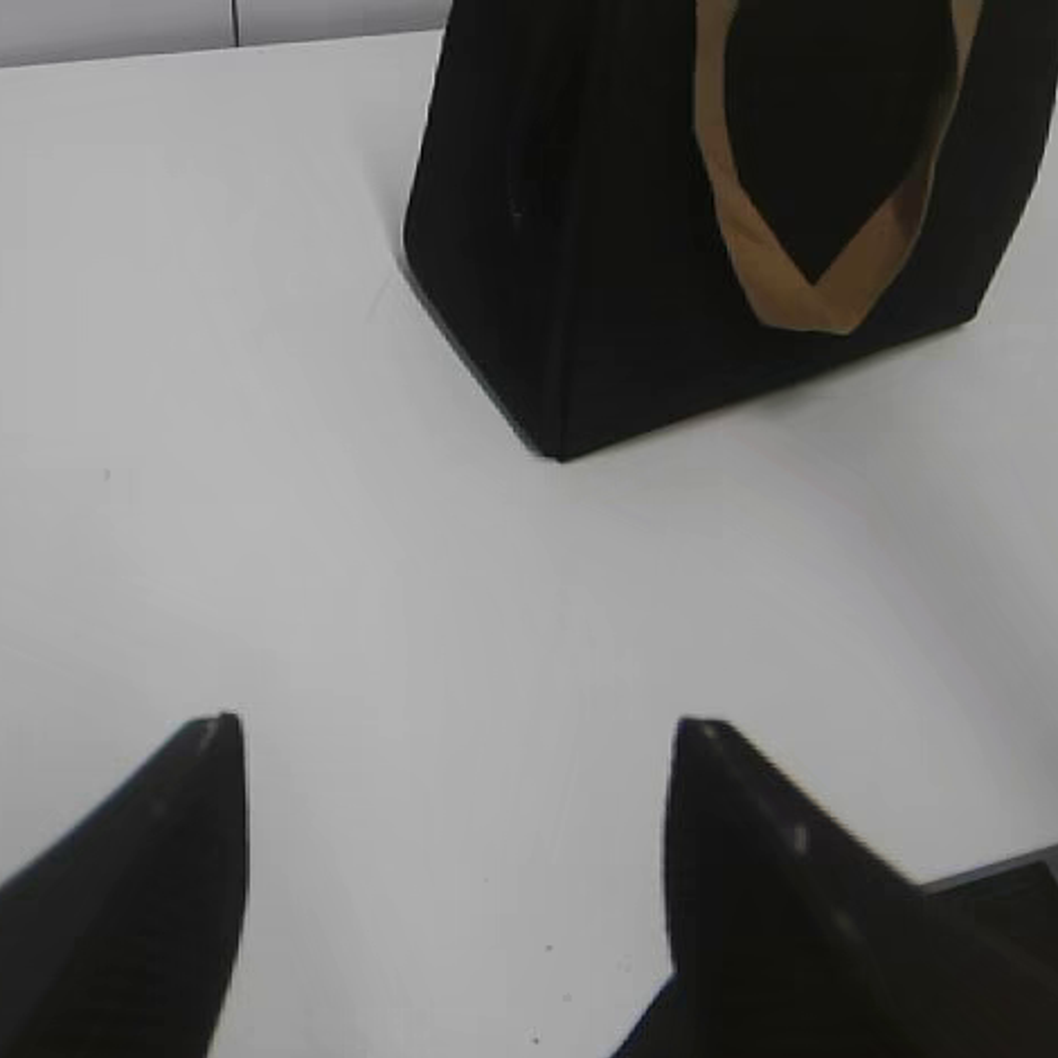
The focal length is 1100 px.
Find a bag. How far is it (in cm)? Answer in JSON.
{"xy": [615, 250], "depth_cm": 41.4}
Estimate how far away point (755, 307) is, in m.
0.441
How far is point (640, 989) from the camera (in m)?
0.332
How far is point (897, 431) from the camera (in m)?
0.490
